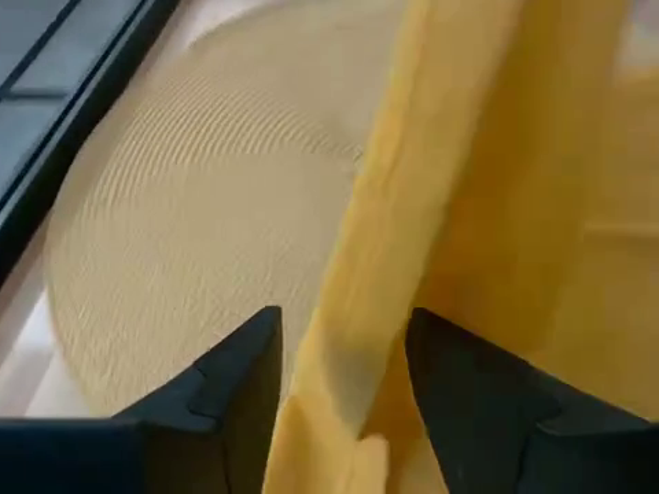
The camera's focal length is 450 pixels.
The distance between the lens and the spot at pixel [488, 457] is 6.9 centimeters.
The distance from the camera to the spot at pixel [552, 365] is 18.2 centimeters.
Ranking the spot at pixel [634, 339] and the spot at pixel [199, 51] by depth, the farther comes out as the spot at pixel [199, 51].
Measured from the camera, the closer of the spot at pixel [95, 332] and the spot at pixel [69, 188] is the spot at pixel [95, 332].
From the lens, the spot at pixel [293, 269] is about 21.9 centimeters away.
